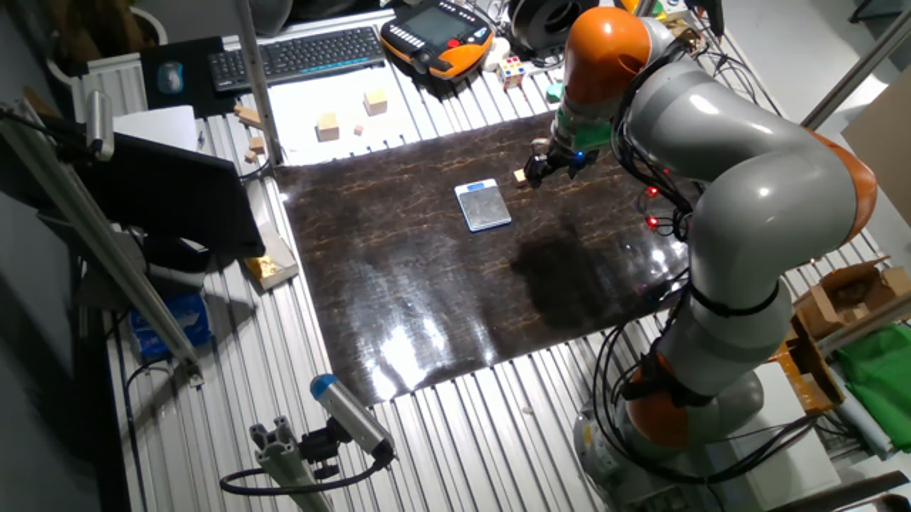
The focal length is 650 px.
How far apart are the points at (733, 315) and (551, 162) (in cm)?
53.6
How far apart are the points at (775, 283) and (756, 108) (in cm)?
22.7
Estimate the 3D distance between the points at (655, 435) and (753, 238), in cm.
39.5
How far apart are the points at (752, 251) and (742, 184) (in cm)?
7.6
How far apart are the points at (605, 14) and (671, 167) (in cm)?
26.3
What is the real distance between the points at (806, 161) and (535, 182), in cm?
63.0
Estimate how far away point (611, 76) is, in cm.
97.8
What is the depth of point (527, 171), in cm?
128.0
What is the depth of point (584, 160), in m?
1.31
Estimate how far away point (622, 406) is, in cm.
100.8
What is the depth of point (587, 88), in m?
1.02
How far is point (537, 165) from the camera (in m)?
1.24
